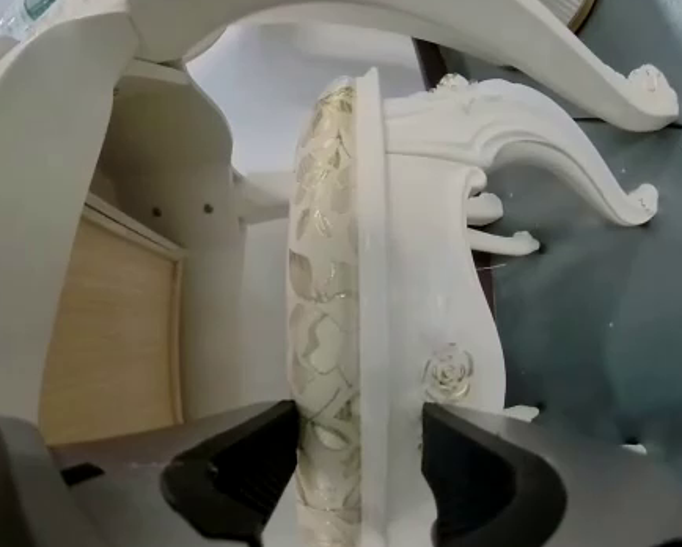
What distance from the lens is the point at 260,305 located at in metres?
0.399

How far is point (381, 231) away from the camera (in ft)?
0.307

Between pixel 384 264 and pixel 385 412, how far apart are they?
5.7cm

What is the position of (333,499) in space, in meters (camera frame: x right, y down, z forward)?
(-0.005, 0.099, 0.080)

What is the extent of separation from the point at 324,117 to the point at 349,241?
2.55 inches

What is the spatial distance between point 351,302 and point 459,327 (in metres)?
0.047

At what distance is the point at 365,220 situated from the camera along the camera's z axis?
0.096m

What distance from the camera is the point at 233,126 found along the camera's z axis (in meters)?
0.514

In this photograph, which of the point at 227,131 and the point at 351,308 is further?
the point at 227,131

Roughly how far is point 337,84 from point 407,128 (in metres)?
0.045

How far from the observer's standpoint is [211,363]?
35.6 centimetres

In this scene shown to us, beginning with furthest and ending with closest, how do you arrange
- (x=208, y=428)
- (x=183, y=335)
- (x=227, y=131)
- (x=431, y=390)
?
1. (x=183, y=335)
2. (x=227, y=131)
3. (x=431, y=390)
4. (x=208, y=428)

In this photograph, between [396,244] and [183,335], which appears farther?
[183,335]

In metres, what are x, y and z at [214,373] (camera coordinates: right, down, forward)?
(-0.213, 0.163, 0.355)

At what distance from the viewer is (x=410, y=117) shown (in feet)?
0.341

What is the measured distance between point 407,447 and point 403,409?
0.059 feet

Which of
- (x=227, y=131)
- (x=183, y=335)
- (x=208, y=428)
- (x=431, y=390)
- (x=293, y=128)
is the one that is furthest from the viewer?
(x=293, y=128)

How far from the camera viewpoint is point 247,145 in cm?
50.1

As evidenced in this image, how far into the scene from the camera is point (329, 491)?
3.20 inches

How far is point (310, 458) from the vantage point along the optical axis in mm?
86

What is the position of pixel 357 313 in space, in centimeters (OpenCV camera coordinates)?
(0.6, 1.5, 9.0)

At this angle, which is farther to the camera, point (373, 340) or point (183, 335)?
point (183, 335)

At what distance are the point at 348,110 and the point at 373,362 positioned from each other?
11.4cm
